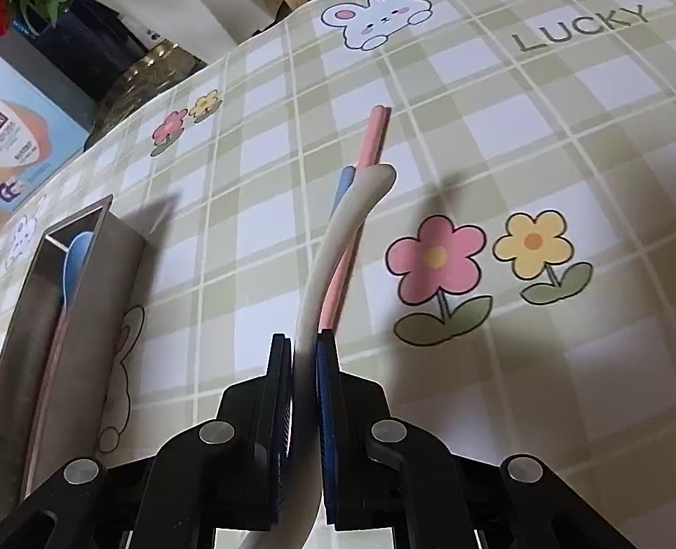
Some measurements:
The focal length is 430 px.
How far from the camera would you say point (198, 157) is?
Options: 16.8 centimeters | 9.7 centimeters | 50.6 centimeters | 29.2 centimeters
29.2 centimeters
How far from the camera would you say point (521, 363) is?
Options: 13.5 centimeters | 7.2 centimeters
13.5 centimeters
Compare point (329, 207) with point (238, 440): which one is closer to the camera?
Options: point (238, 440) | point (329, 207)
point (238, 440)
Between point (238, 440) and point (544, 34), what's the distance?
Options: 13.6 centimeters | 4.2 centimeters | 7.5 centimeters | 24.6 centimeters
24.6 centimeters
